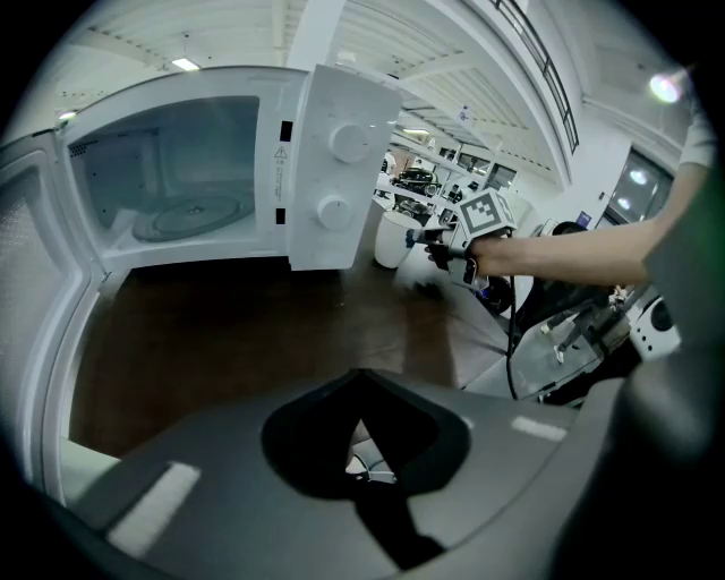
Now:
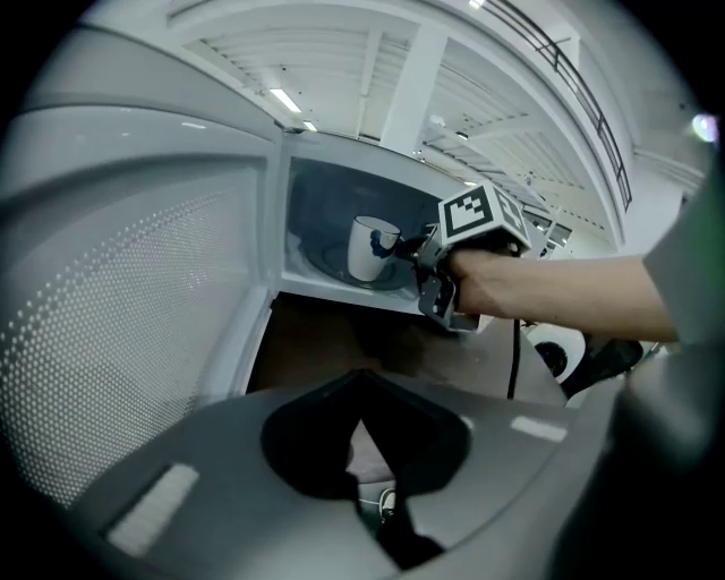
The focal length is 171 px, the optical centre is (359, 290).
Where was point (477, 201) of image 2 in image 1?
moved
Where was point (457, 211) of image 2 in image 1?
moved
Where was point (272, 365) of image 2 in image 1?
[93, 343]
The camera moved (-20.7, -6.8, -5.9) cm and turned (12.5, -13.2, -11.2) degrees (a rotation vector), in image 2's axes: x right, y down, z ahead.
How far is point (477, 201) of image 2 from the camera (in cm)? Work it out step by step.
Same point in image 1: it moved, so can't triangulate
Estimated depth: about 13.8 cm
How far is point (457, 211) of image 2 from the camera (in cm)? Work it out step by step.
Same point in image 1: it moved, so can't triangulate
Estimated depth: about 15.6 cm
